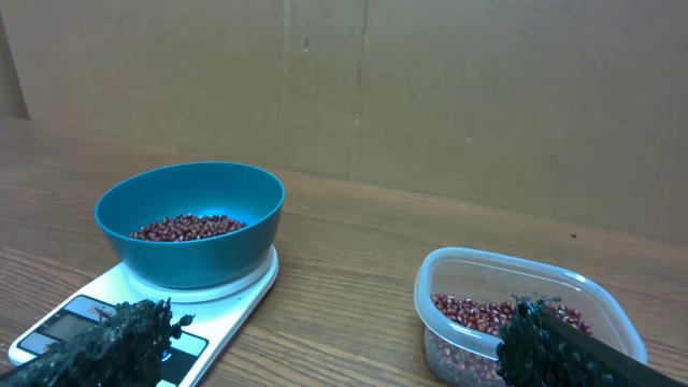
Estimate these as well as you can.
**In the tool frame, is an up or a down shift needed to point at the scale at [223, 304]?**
down

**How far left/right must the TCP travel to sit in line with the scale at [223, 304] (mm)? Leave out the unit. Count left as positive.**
+108

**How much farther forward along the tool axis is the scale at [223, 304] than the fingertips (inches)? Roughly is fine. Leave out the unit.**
7

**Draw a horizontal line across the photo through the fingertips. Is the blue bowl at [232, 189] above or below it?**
above

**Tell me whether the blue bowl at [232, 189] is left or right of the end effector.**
left

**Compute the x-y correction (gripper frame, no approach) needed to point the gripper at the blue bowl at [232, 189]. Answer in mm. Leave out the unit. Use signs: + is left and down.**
[+130, +98]

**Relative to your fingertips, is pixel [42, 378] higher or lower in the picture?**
lower

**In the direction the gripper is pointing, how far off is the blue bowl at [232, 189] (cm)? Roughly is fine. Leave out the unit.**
30

